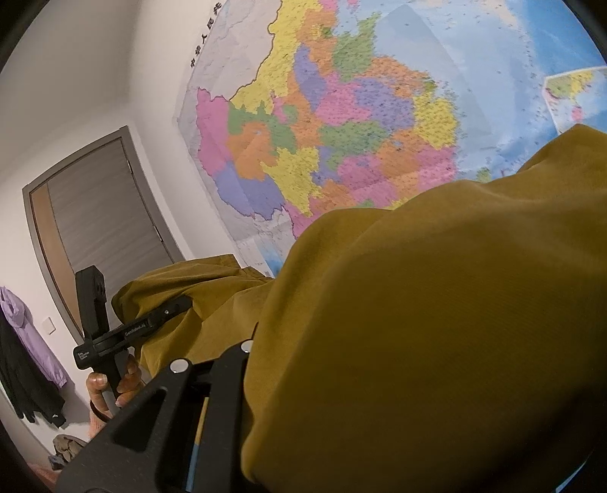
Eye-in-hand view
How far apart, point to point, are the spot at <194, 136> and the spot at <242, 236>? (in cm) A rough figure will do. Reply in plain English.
Estimated: 32cm.
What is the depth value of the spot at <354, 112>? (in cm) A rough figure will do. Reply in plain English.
Maybe 24cm.
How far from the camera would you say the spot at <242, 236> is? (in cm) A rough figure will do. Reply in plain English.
It's about 65cm away.
